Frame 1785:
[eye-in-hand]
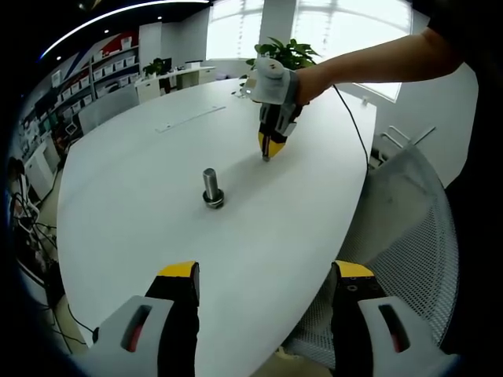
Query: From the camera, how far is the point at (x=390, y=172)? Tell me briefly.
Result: The depth is 31 cm.
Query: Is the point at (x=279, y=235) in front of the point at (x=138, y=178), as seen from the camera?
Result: Yes
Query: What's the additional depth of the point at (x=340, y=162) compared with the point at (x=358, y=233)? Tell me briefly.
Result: The point at (x=340, y=162) is 13 cm farther back.
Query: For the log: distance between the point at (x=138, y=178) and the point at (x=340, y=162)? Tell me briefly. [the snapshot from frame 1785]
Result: Roughly 49 cm.
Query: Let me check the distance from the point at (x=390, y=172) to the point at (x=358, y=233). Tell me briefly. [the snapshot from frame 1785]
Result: It's about 18 cm.
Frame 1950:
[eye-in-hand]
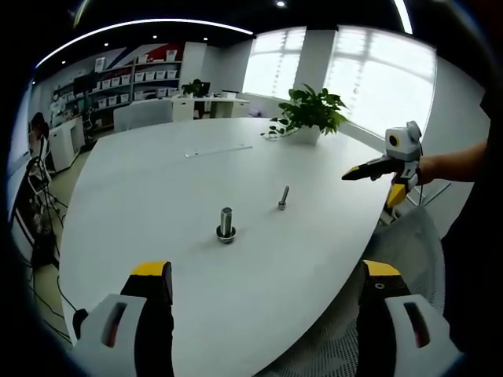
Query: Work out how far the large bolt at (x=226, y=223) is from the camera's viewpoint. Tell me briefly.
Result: 26 cm, roughly.
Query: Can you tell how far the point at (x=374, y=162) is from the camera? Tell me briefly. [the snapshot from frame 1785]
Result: It's 130 cm away.
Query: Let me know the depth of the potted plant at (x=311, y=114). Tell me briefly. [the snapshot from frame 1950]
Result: Around 85 cm.
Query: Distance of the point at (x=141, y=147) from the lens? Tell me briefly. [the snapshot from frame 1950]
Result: Estimated at 55 cm.
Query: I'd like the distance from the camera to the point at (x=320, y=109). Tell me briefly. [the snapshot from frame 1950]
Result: Approximately 83 cm.
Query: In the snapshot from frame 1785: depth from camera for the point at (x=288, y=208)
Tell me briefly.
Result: 28 cm or so.
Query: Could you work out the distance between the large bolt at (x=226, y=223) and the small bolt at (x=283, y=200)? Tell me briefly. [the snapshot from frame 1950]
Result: Looks like 17 cm.
